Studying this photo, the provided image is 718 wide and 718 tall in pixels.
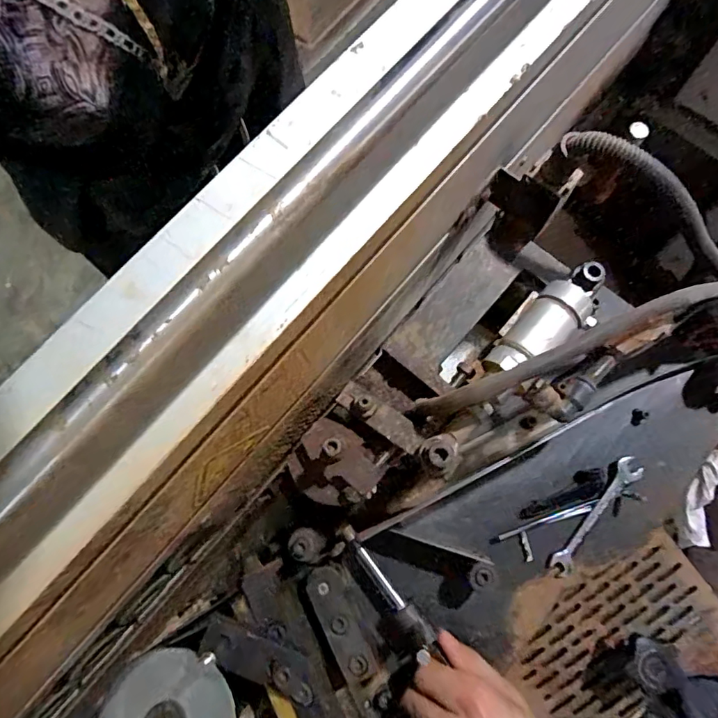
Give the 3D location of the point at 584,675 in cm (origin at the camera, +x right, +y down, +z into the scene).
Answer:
(20.8, 29.2, 45.4)

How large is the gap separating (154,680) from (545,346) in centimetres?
36.6

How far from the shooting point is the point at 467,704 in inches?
13.29

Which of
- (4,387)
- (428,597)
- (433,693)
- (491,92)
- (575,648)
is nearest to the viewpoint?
(4,387)

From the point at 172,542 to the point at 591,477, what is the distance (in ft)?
1.13

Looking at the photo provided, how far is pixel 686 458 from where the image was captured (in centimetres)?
43.8

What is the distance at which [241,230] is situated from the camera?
0.18 meters

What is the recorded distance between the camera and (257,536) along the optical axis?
451 mm

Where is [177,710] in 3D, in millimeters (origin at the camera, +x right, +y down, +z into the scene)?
(-129, 251, 351)

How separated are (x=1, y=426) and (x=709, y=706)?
0.97 meters

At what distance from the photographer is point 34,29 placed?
250 millimetres

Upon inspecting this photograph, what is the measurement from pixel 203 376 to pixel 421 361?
0.18 meters

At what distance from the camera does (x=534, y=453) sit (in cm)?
44.1

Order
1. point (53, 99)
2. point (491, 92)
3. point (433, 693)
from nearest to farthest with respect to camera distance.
1. point (491, 92)
2. point (53, 99)
3. point (433, 693)

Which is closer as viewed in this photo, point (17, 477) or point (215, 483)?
point (17, 477)

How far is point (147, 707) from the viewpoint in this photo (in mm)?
350

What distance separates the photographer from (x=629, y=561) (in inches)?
18.78

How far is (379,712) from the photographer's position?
40.3 centimetres

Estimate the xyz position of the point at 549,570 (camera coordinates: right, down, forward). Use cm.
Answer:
(16.1, 17.9, 41.6)

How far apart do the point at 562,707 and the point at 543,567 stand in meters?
0.15

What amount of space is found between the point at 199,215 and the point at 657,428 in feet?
1.38

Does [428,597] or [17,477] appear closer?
[17,477]

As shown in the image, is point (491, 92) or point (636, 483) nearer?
point (491, 92)
